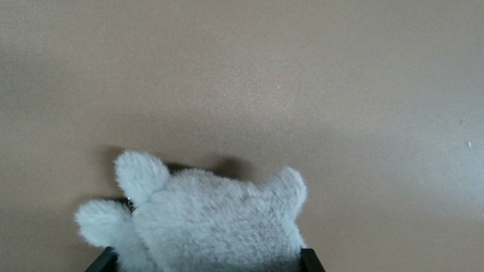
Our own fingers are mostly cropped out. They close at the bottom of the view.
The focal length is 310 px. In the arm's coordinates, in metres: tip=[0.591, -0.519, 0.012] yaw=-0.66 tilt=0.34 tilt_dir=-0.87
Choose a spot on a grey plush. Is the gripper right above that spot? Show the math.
Grey plush: at (212, 258)
Spot straight below the gripper: (210, 267)
Error right in the picture ~ -0.007 m
Error up in the picture ~ 0.022 m
Picture right, in the arm's axes = (cos(yaw), sin(yaw)) = (cos(-0.66), sin(-0.66)) = (0.790, -0.613)
Picture up, in the arm's axes = (-sin(yaw), cos(yaw)) = (0.613, 0.790)
Move = error right * picture right + error up * picture up = -0.007 * (0.790, -0.613) + 0.022 * (0.613, 0.790) = (0.008, 0.022) m
Goal = tip + move = (0.591, -0.519) + (0.008, 0.022) = (0.599, -0.497) m
Distance to move = sqrt(0.008**2 + 0.022**2) = 0.023 m
Lined up (within 0.02 m)? 0.023 >= 0.02, so no
